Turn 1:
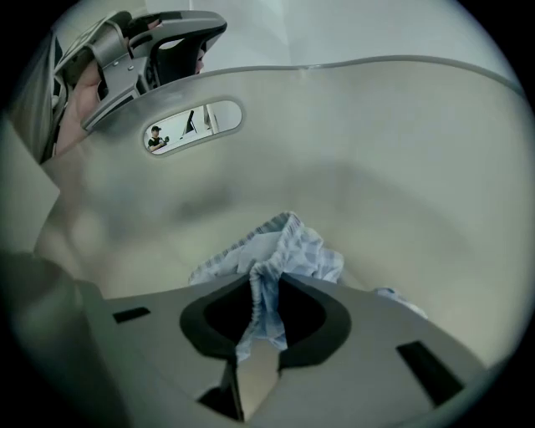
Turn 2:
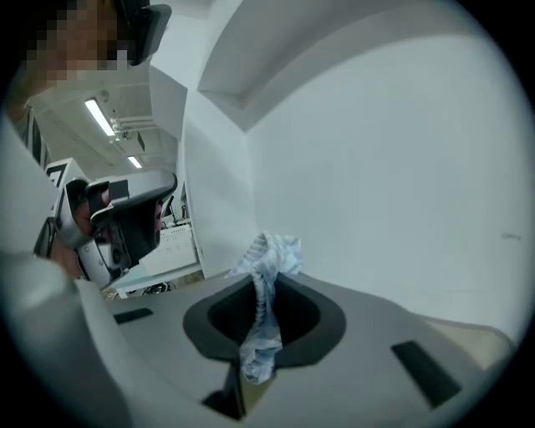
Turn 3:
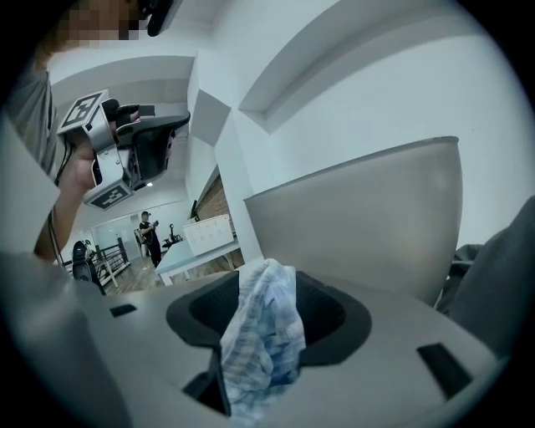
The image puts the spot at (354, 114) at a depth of 298 mm.
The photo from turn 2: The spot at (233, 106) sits 349 mm from the camera.
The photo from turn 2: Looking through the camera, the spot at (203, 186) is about 320 mm away.
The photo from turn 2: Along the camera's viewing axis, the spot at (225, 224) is 360 mm out.
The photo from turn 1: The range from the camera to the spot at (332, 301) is 59 mm.
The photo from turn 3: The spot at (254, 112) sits 570 mm from the camera.
